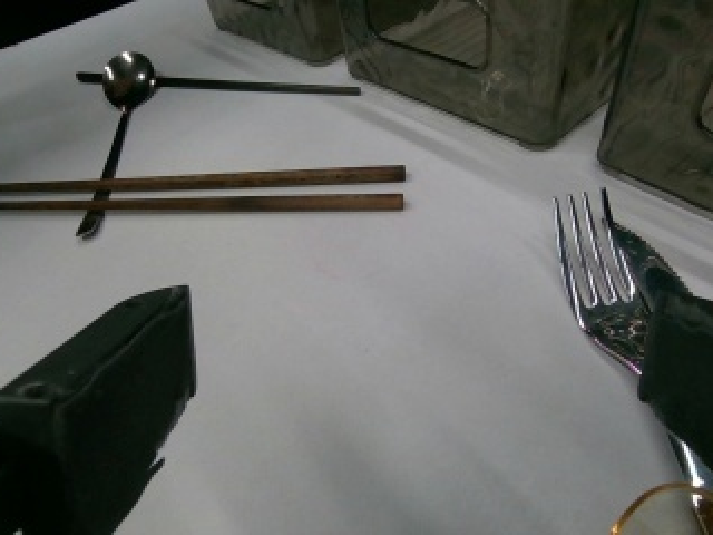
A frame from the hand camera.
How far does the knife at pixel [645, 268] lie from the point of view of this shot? About 168 millimetres.
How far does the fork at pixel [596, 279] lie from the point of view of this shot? About 171 millimetres.
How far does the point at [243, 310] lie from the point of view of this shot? About 193 millimetres.
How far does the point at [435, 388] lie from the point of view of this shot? About 155 millimetres.
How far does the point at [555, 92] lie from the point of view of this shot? About 205 millimetres.
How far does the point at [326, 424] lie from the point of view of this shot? About 154 millimetres.
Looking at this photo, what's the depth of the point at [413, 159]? About 238 millimetres.
